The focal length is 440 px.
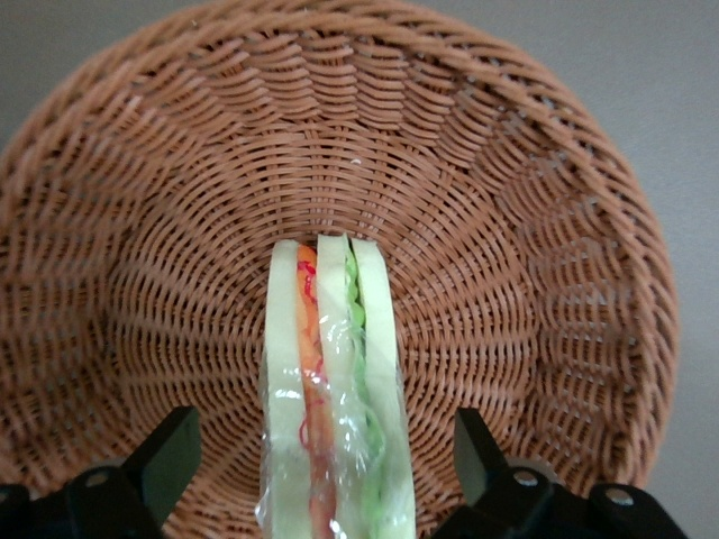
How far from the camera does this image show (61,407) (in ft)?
0.68

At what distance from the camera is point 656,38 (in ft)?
0.67

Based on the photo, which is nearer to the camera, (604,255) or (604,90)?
(604,255)

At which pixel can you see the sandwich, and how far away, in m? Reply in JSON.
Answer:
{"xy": [331, 382], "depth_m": 0.153}

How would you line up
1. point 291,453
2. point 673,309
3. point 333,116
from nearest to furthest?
1. point 291,453
2. point 673,309
3. point 333,116

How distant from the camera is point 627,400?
7.07 inches

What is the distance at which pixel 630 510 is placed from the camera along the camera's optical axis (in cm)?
9.2

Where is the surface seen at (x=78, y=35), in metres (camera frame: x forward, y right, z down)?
(0.203, -0.133, -0.112)

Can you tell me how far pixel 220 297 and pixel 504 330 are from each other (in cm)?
14.2

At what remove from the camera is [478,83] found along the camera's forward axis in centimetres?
16.0

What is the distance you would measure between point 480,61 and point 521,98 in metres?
0.02

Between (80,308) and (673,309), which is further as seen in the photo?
(80,308)

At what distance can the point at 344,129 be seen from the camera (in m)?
0.20

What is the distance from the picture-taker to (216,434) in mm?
229

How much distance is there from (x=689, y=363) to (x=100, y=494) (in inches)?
10.66

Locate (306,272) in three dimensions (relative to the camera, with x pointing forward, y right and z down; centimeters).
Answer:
(17.4, -2.3, -0.1)

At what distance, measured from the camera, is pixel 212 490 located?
0.772 ft
